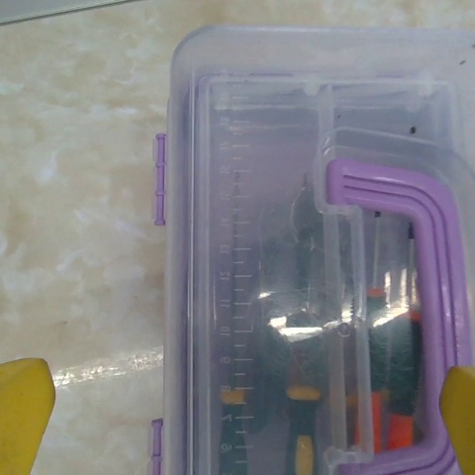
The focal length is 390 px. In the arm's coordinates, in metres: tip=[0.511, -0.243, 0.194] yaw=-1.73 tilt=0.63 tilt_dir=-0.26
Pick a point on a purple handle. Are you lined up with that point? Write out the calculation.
Purple handle: at (441, 277)
Where the gripper would land, going straight down: (237, 356)
Error right in the picture ≈ 0.078 m
Error up in the picture ≈ 0.030 m
Picture right, in the arm's axes = (cos(yaw), sin(yaw)) = (cos(-1.73), sin(-1.73)) = (-0.159, -0.987)
Picture up, in the arm's axes = (-sin(yaw), cos(yaw)) = (0.987, -0.159)
Move = error right × picture right + error up × picture up = 0.078 × (-0.159, -0.987) + 0.030 × (0.987, -0.159) = (0.017, -0.082) m
Target = tip + move = (0.511, -0.243) + (0.017, -0.082) = (0.528, -0.325) m
Length of the move = √(0.017² + (-0.082)²) = 0.084 m
Lined up (within 0.02 m)? 0.084 ≥ 0.02, so no
